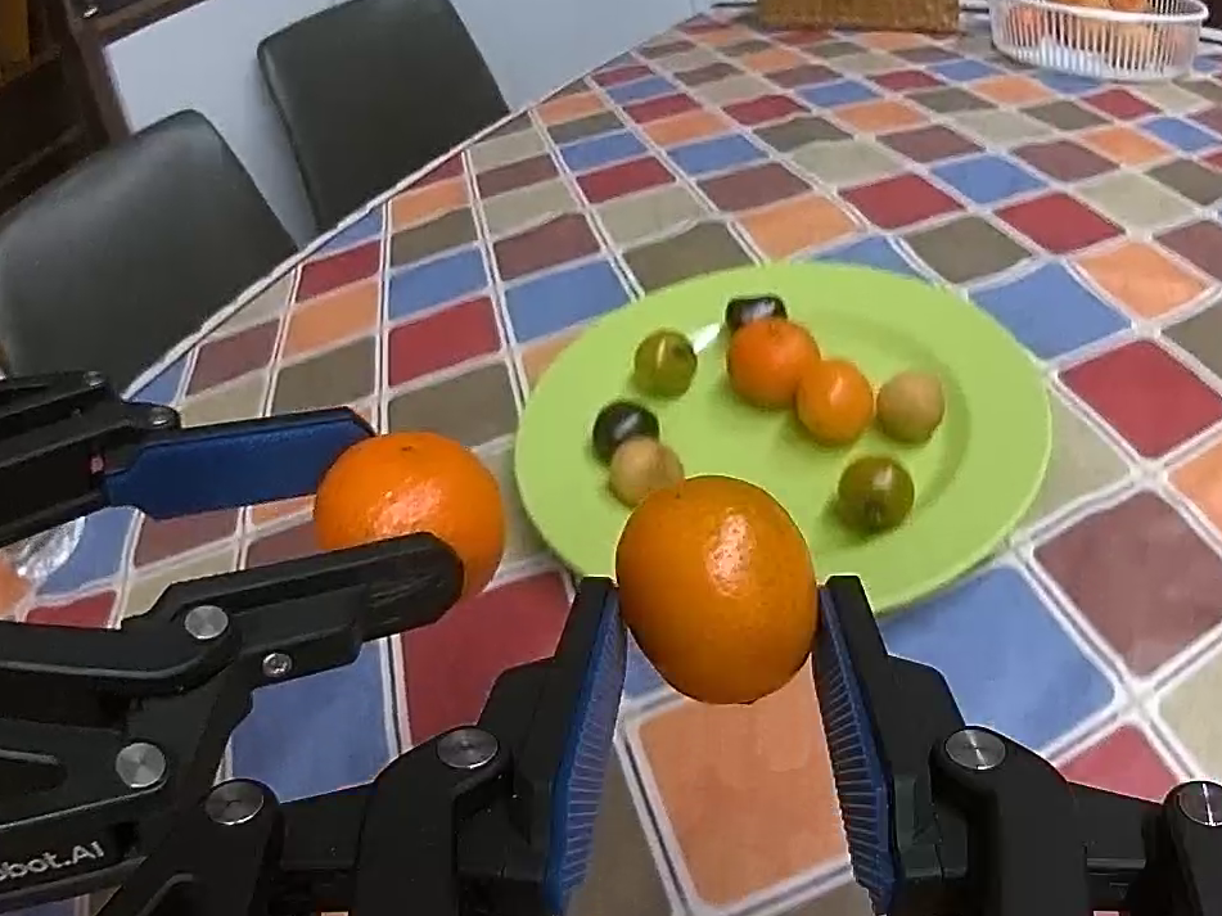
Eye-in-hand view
Working left-to-right across the frame, which of the tan round fruit at pixel 910,401 and the orange at pixel 709,564 gets handled last, the tan round fruit at pixel 910,401 or the orange at pixel 709,564?
Answer: The tan round fruit.
Suppose the picture is spun 180°: on which side of the tan round fruit at pixel 910,401 does the orange at pixel 709,564 land, left or right?
Answer: Right.
Would the green plate at pixel 981,465 sit on the left once the photo is rotated through 180 degrees?
Answer: Yes.
